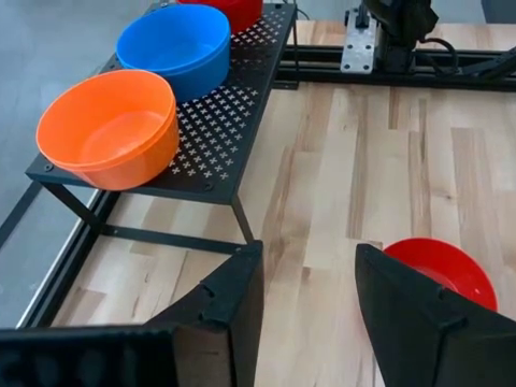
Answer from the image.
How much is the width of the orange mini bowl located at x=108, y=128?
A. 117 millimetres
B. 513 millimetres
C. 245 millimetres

A

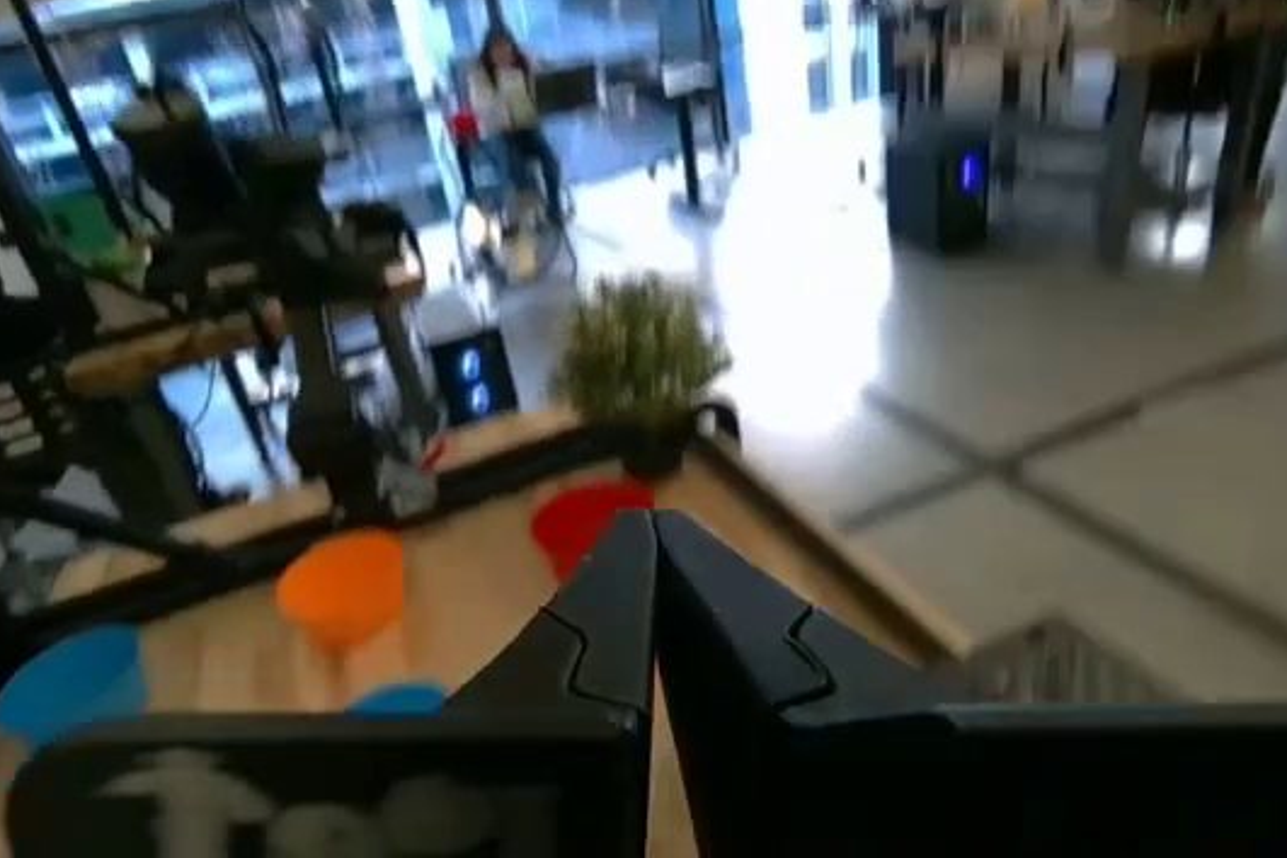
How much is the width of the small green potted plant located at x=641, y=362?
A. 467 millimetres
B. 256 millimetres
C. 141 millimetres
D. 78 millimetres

C

